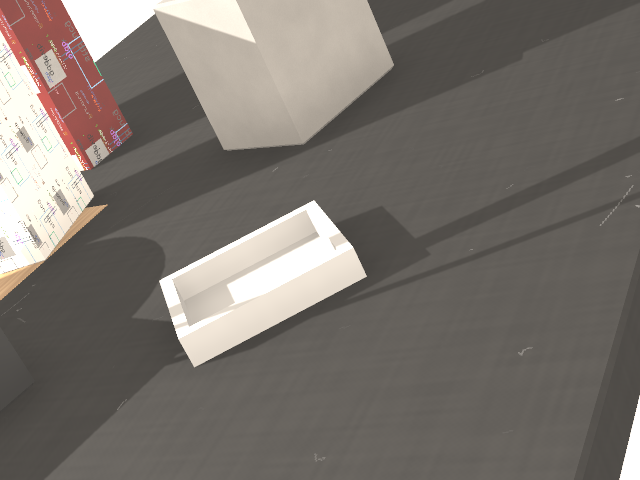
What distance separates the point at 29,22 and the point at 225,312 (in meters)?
0.435

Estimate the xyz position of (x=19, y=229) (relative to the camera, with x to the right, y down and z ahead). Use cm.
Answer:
(-20.4, -0.7, 76.1)

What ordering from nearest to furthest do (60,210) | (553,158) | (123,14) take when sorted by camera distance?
1. (553,158)
2. (60,210)
3. (123,14)

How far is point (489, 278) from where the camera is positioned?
502 mm

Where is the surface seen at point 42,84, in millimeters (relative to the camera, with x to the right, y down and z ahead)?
(-219, -123, 885)

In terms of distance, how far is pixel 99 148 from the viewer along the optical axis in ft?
3.036

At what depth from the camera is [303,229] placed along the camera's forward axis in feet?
2.016

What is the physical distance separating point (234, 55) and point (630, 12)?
25.7 cm

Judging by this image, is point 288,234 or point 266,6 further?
point 266,6

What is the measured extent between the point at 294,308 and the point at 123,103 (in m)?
0.571

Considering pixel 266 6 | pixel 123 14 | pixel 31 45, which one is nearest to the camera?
pixel 266 6

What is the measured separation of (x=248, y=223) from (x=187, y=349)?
0.150 metres

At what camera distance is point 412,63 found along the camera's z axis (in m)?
0.810

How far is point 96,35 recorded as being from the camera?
4.289 meters

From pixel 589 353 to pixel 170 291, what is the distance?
24.7 cm

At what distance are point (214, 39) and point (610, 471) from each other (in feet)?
1.470

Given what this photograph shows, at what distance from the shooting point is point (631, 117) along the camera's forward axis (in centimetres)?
58.4

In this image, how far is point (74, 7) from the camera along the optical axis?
421.1 centimetres

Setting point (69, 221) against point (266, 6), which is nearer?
point (266, 6)

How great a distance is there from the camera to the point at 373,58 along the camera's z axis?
0.802 meters

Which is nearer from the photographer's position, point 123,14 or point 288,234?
point 288,234

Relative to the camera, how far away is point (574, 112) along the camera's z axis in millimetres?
619

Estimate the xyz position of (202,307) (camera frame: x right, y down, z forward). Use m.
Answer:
(-0.062, 0.036, 0.593)
